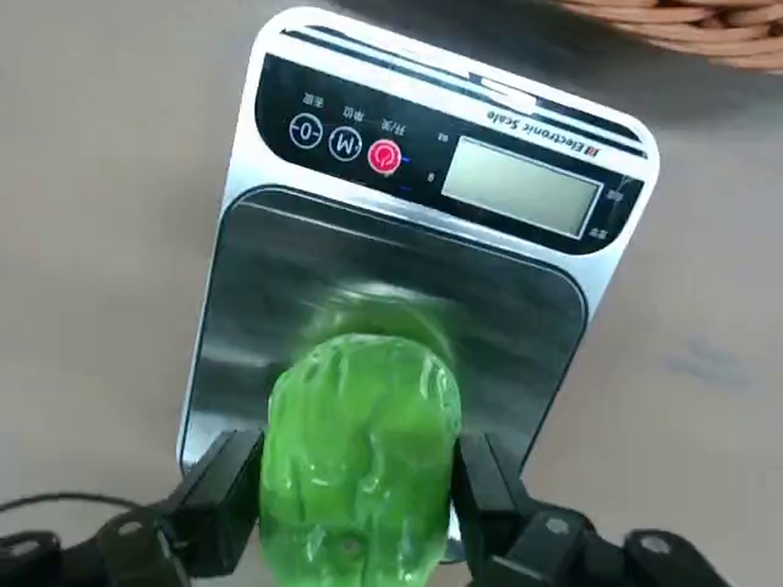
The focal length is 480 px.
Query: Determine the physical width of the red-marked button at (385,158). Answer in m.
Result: 0.012 m wide.
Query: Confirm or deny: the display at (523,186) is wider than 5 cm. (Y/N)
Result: N
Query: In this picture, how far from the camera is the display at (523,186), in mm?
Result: The camera is 170 mm from the display at (523,186).
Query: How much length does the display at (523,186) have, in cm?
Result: I'd guess 5.3 cm.
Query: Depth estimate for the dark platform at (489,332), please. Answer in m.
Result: Close to 0.182 m.
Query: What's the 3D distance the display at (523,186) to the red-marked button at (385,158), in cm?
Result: 5.0 cm
